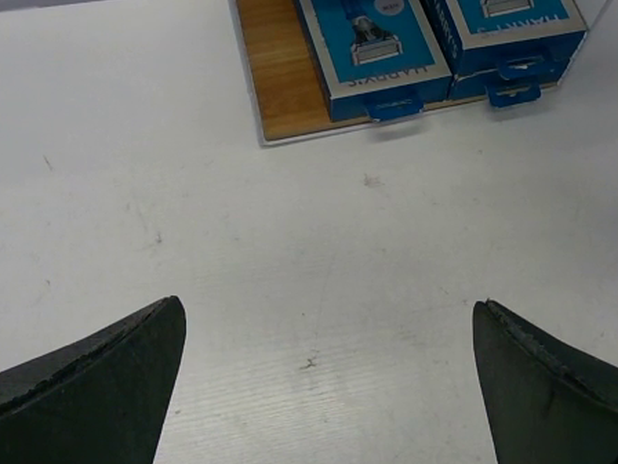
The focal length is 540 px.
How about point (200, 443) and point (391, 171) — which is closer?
point (200, 443)

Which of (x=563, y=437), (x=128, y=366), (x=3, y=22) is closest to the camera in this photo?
(x=563, y=437)

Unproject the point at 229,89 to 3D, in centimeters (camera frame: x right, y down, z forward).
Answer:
(-7.6, -13.8, 53.7)

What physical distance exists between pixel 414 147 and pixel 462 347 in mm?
189

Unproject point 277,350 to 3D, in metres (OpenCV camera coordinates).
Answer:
(-0.024, 0.095, 0.436)

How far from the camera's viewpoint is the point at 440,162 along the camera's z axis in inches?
19.52

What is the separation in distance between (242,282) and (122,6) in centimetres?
33.2

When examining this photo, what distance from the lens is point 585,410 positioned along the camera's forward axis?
7.6 cm

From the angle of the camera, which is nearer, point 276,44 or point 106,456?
point 106,456

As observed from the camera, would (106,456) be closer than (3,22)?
Yes

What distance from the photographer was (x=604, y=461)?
0.070 metres

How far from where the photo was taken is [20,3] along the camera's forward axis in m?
0.586

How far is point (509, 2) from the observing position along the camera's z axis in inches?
18.23

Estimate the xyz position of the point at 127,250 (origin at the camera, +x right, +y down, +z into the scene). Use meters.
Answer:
(-0.154, 0.016, 0.475)

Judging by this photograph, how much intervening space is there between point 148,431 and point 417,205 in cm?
38.6

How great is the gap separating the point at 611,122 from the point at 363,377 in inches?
13.51

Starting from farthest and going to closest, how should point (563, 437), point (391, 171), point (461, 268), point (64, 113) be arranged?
point (64, 113) > point (391, 171) > point (461, 268) > point (563, 437)

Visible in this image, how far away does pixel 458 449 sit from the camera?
1.309ft

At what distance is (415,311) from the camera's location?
0.442 metres

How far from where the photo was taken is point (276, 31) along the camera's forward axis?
21.43 inches

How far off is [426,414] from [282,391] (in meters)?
0.114

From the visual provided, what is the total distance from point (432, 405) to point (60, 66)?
474mm

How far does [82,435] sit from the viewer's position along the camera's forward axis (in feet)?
0.311
